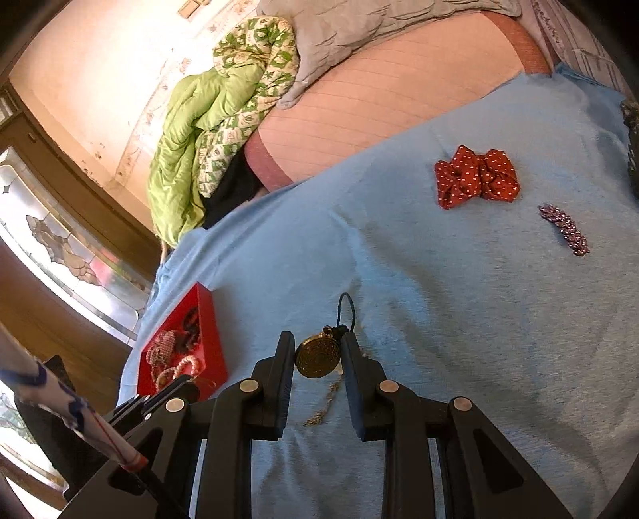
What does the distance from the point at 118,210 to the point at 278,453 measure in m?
1.386

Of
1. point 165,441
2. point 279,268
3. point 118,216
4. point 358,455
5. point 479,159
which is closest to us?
point 165,441

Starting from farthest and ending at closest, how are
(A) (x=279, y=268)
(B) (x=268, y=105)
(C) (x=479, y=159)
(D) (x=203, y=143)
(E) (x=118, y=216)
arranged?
(E) (x=118, y=216)
(D) (x=203, y=143)
(B) (x=268, y=105)
(A) (x=279, y=268)
(C) (x=479, y=159)

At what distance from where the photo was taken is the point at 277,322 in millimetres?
284

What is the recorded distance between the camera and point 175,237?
724mm

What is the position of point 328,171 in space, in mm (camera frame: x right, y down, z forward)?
(26, -212, 473)

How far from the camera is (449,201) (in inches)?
7.87

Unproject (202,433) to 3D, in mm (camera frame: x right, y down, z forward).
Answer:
(-38, 54, 64)

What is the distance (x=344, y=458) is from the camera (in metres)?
0.140

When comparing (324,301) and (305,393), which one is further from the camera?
(324,301)

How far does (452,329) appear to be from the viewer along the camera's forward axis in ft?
0.503

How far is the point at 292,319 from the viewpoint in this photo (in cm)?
27.1

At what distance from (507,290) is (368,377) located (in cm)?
13.4

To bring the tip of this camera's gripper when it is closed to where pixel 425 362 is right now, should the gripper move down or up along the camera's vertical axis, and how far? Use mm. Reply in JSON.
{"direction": "down", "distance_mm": 25}

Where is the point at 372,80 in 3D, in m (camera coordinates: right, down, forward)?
(0.113, -0.387, 0.363)

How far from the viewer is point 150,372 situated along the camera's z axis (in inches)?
16.35

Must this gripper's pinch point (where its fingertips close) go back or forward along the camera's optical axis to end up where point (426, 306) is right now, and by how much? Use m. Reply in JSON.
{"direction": "forward", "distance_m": 0.049}

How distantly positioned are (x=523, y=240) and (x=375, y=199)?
19.9 centimetres

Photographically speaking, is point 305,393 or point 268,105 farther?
point 268,105

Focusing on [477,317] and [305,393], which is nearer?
[477,317]

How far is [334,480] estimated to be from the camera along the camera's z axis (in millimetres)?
130

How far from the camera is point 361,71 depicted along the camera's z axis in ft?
1.182

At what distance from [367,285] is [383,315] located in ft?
0.131

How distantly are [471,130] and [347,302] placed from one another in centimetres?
31.5

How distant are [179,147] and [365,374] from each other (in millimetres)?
775

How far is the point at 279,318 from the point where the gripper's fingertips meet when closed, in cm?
16.3

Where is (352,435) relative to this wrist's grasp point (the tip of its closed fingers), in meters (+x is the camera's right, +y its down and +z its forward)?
(0.026, 0.081, 0.021)
